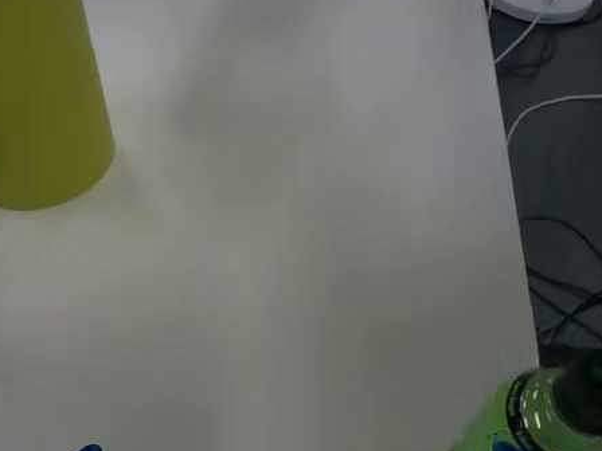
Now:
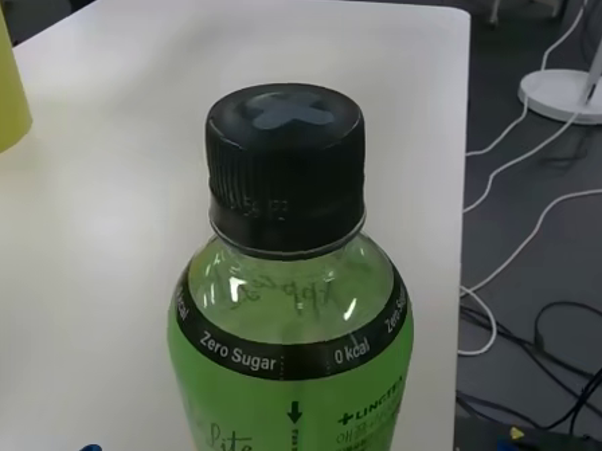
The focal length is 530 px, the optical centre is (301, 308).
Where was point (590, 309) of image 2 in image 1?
[560, 221]
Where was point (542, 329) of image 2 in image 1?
hidden
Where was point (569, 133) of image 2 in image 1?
[534, 34]
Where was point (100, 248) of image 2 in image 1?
[240, 279]
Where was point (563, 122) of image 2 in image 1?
[529, 23]
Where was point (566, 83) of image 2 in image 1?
out of view
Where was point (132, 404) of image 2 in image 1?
[323, 417]
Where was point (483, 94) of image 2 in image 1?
out of view
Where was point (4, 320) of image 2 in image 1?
[193, 355]
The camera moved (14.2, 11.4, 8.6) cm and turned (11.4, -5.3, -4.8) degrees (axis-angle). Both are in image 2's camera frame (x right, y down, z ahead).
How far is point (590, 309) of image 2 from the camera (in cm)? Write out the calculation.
Match in image 1: (560, 221)
Lens distortion: small
Corrected for the turn = (560, 221) rotated by (-11.4, 5.3, 4.8) degrees = (623, 350)
Shift in y = 350 - 309 = 41 px
Pixels from centre = 350 - 308 = 42 px
Depth = (focal length * move down - pixels from centre * move ahead) / shift = (530 * 11.4 - 42 * 8.6) / 41 = (6042 - 361.2) / 41 = 5680.8 / 41 = 138.6 cm
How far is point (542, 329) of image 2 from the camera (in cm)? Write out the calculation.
Match in image 1: hidden, so can't triangulate
Estimated depth: about 133.5 cm
